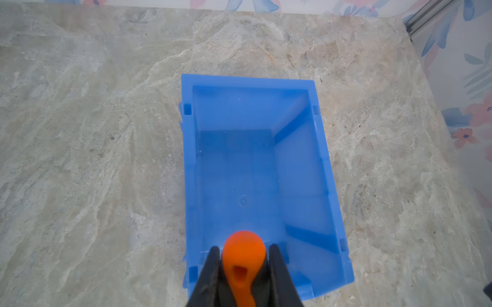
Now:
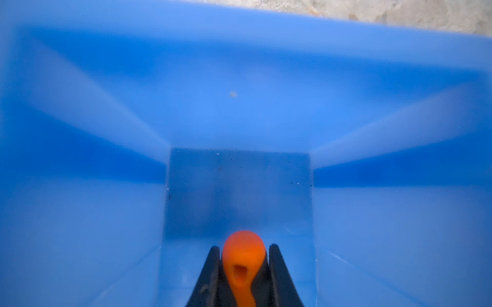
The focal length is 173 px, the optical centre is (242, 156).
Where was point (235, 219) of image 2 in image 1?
[237, 164]
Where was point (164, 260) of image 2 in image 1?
[203, 187]
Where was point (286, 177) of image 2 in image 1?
[260, 142]
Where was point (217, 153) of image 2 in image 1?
[224, 132]
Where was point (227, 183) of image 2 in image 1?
[231, 147]
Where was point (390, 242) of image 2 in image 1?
[298, 149]
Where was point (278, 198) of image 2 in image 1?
[257, 152]
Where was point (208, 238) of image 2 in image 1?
[224, 174]
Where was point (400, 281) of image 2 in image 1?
[301, 160]
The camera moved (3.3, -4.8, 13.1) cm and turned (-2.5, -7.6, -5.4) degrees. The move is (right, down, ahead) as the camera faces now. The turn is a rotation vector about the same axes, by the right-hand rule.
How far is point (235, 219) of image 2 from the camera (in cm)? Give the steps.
Same point in image 1: (237, 164)
Lens distortion: small
With the camera's turn undone = (237, 164) rotated by (2.5, 7.6, 5.4) degrees = (260, 157)
Parallax in y = 157 - 219 = -62 px
Pixels from centre = 157 - 156 = 1 px
Depth = (focal length * move down - pixels from centre * move ahead) / parallax = (173 * (-4.8) - 1 * 13.1) / (-62) = (-830.4 - 13.1) / (-62) = -843.5 / (-62) = 13.6 cm
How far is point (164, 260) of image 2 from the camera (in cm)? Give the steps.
Same point in image 1: (203, 187)
Lens distortion: small, but non-square pixels can throw off triangulation
Depth by eye ~ 13.4 cm
